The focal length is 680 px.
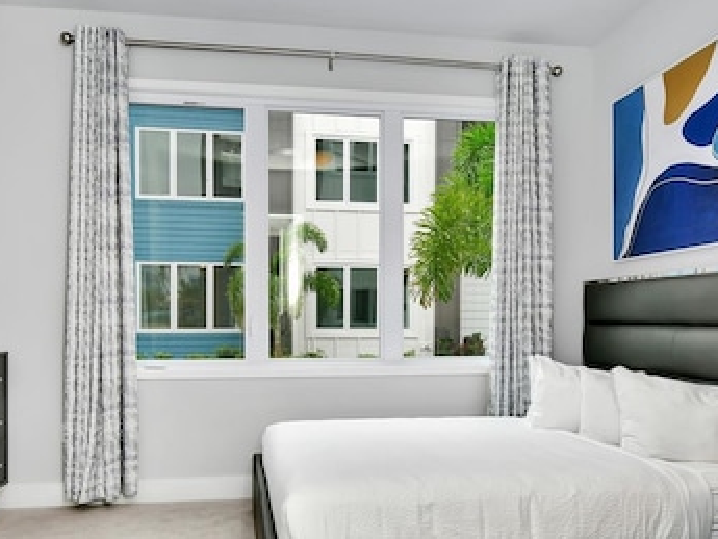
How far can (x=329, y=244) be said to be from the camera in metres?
4.28

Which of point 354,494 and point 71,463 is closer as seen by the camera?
point 354,494

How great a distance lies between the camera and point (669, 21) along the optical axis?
3.70m

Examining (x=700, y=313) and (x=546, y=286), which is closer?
(x=700, y=313)

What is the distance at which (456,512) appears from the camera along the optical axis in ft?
7.08

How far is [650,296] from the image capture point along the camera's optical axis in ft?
11.8

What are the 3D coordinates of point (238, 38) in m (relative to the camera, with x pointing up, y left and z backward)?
(1.37, 0.72, -4.14)

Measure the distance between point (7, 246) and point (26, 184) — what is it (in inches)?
14.7

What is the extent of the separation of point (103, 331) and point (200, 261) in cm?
72

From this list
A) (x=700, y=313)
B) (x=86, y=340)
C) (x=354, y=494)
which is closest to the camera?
(x=354, y=494)

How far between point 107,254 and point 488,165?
241cm

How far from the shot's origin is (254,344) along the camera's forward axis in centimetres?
412

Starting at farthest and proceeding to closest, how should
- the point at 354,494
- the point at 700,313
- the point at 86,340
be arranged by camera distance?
the point at 86,340, the point at 700,313, the point at 354,494

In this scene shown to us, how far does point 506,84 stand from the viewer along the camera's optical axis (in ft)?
14.1

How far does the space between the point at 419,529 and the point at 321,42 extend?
10.1ft

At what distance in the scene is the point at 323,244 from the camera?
14.0 feet

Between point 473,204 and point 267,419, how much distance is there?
74.3 inches

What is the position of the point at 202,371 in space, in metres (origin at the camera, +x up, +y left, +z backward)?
(-0.62, 0.94, -4.02)

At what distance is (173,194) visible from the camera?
13.6 ft

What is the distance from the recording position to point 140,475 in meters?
3.87

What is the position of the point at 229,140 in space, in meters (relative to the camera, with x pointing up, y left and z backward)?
(0.78, 0.79, -4.20)

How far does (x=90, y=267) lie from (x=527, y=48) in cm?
300
